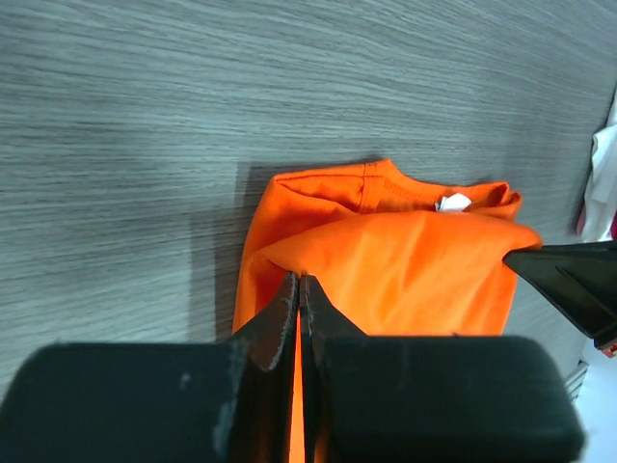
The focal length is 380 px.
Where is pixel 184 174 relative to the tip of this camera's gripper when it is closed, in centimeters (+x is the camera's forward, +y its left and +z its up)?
(0.7, 4.8, 4.3)

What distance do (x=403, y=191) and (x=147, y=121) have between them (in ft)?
0.506

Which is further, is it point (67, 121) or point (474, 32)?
point (474, 32)

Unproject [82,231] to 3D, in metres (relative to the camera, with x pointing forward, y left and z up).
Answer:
(0.140, 0.084, 0.001)

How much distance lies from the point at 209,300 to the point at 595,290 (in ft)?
0.878

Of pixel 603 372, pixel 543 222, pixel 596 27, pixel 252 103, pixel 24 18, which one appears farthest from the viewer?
pixel 603 372

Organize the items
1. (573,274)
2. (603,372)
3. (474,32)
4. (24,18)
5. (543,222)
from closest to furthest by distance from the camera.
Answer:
1. (24,18)
2. (474,32)
3. (573,274)
4. (543,222)
5. (603,372)

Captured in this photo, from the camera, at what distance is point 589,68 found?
0.350 metres

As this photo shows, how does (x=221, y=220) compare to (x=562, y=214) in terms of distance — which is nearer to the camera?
(x=221, y=220)

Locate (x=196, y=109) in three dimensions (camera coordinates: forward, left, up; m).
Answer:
(0.151, 0.045, 0.050)

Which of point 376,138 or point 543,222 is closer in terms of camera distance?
point 376,138

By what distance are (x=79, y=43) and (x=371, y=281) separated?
0.575 feet

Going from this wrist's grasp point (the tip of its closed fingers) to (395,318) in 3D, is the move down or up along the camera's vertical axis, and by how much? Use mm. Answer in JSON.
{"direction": "down", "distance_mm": 38}

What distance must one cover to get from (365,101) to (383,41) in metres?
0.032

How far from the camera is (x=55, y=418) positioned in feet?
0.097

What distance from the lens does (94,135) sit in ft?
0.437

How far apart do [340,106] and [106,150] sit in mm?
112

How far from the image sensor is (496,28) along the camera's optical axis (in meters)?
0.250

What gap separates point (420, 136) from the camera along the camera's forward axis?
23.7cm

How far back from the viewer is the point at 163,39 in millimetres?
137

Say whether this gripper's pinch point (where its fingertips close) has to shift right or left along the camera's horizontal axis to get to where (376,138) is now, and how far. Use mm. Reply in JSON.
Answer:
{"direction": "right", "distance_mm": 41}

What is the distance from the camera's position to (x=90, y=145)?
13.3cm

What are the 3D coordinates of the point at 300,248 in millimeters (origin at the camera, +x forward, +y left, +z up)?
(173, 4, -7)

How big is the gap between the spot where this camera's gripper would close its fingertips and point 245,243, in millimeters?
43

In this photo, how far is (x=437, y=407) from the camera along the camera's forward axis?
31 mm

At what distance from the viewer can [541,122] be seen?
0.324m

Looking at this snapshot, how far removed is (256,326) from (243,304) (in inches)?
3.45
